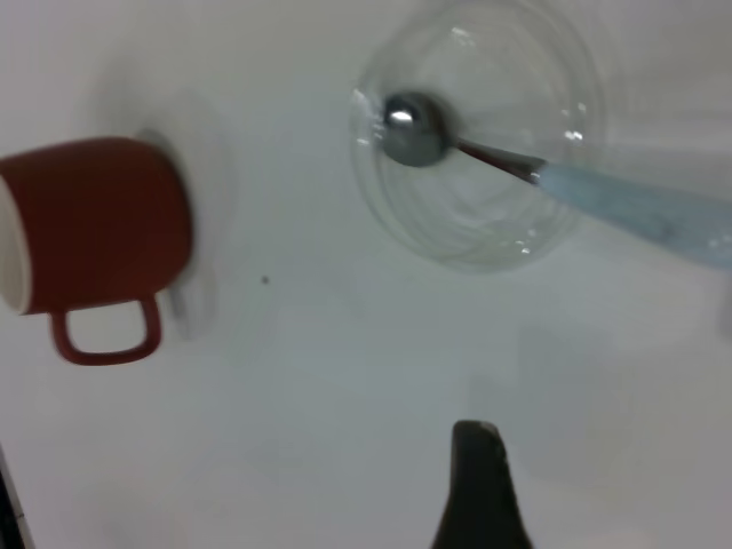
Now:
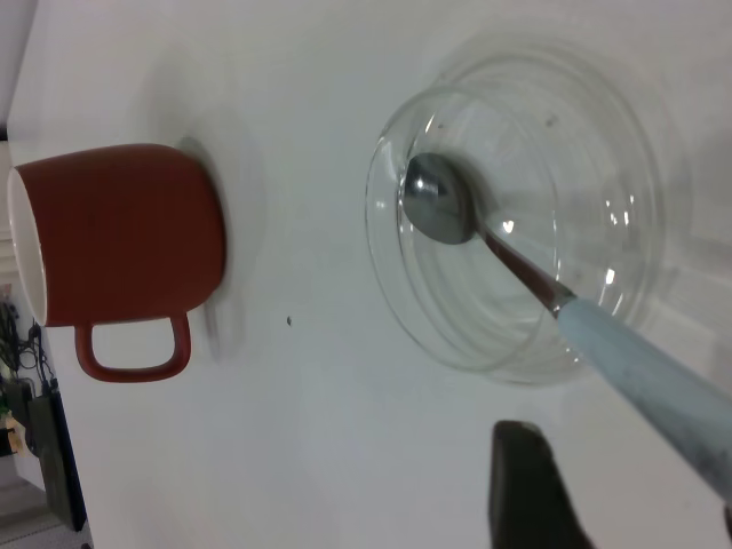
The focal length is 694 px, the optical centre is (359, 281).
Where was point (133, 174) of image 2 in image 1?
[101, 159]
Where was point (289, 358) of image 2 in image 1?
[267, 316]
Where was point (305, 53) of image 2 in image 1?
[271, 28]
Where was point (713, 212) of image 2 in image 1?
[641, 91]
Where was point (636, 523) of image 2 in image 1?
[603, 361]
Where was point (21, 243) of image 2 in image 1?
out of view
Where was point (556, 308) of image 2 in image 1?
[533, 175]
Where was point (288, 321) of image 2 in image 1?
[264, 280]
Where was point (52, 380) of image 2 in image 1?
out of view
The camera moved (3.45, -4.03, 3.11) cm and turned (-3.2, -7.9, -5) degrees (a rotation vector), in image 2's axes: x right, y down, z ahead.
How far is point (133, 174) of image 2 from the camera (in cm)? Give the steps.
Same point in image 1: (101, 159)
Lens distortion: small
Corrected for the turn = (101, 159) rotated by (3.2, 7.9, 5) degrees = (216, 107)
Disparity in x = 216 - 133 = 83 px
Pixels from centre = 216 - 359 = -143 px
Depth = (focal length * move right - pixels from centre * move ahead) / disparity = (694 * 3.45 - (-143) * 3.11) / 83 = (2394.3 - (-444.73)) / 83 = 2839.03 / 83 = 34.2 cm
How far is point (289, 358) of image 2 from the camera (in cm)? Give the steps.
Same point in image 1: (267, 316)
Lens distortion: small
Corrected for the turn = (267, 316) rotated by (3.2, 7.9, 5) degrees = (362, 273)
Disparity in y = 273 - 358 = -85 px
Pixels from centre = 273 - 281 = -8 px
Depth = (focal length * move down - pixels from centre * move ahead) / disparity = (694 * (-4.03) - (-8) * 3.11) / (-85) = (-2796.82 - (-24.88)) / (-85) = -2771.94 / (-85) = 32.6 cm
